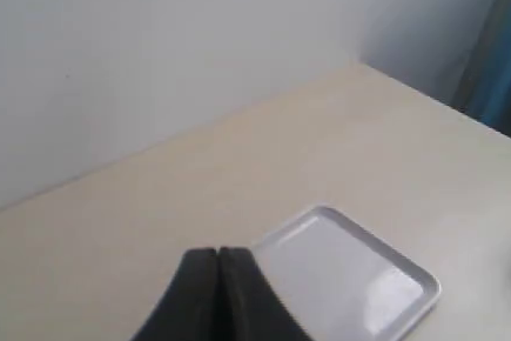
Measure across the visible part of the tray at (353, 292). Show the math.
Actual size: about 19.3 cm
Edge pixels: (287, 223), (403, 337)
Apparent size = sqrt((403 - 287)^2 + (337 - 223)^2) = 163 px
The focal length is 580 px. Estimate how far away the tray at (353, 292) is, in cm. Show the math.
Distance = focal length * actual size / apparent size = 580 * 19.3 / 163 = 68.7 cm
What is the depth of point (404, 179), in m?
0.866
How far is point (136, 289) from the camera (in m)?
0.655
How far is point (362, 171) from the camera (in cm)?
87.3
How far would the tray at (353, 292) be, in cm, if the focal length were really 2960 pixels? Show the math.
Distance = focal length * actual size / apparent size = 2960 * 19.3 / 163 = 350.5 cm
